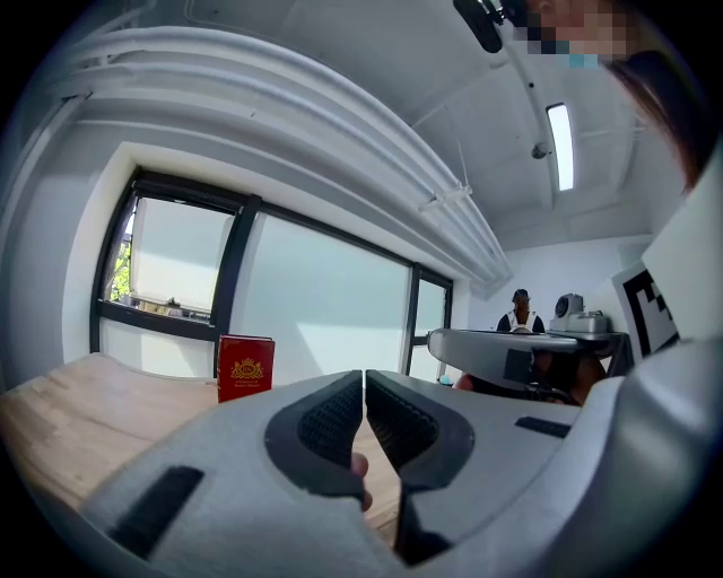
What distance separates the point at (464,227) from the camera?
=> approximately 1.36 m
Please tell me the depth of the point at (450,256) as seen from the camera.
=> approximately 1.84 m
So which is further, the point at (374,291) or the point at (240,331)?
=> the point at (374,291)
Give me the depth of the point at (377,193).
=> approximately 1.17 m
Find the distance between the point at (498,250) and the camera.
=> approximately 1.61 m
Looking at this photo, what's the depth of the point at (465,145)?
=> approximately 1.49 m
